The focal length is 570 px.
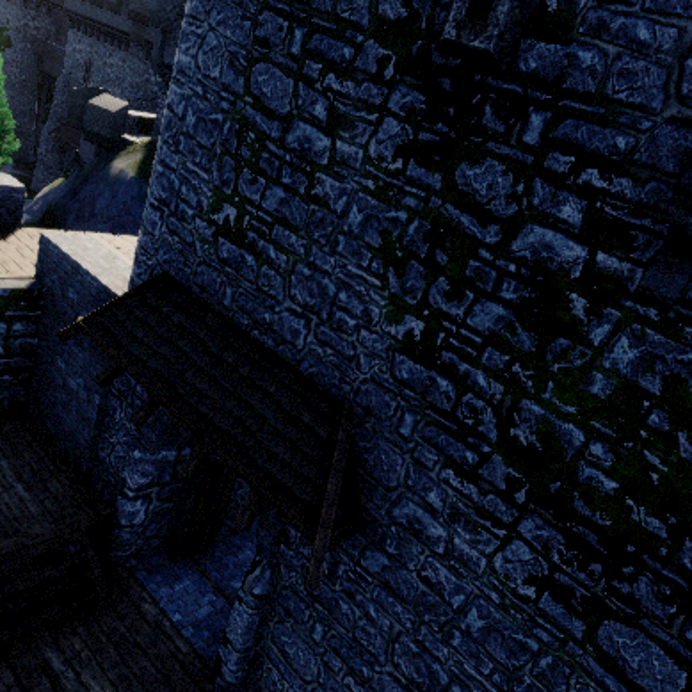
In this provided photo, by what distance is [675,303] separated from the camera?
4.68 meters

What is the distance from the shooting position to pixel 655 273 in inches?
186

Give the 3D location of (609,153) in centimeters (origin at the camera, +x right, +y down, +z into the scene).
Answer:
(244, -177, 510)

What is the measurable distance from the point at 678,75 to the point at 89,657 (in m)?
10.9

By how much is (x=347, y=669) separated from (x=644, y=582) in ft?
14.3

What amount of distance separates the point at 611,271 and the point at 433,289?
1.93 meters

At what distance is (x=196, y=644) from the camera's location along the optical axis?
9914mm

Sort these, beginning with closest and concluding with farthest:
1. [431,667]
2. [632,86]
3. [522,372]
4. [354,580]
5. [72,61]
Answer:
1. [632,86]
2. [522,372]
3. [431,667]
4. [354,580]
5. [72,61]

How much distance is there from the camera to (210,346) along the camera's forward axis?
8567 millimetres

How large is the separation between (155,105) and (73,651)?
4300 centimetres

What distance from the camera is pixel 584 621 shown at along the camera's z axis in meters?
5.60

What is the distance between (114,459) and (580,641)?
28.5 ft

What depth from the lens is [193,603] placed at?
34.9ft

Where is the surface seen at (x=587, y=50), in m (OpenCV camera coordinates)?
(2.26, -2.74, 5.15)

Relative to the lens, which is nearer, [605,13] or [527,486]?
[605,13]

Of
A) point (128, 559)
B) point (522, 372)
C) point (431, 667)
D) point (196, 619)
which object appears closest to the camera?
point (522, 372)

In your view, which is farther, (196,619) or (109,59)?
(109,59)

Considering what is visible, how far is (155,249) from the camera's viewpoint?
381 inches

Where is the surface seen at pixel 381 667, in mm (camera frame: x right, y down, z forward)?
(487, 4200, 7354)

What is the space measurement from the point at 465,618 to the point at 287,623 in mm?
3100

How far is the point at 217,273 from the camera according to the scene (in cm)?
873

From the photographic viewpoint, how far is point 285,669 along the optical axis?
8.54 metres

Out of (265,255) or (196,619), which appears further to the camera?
(196,619)
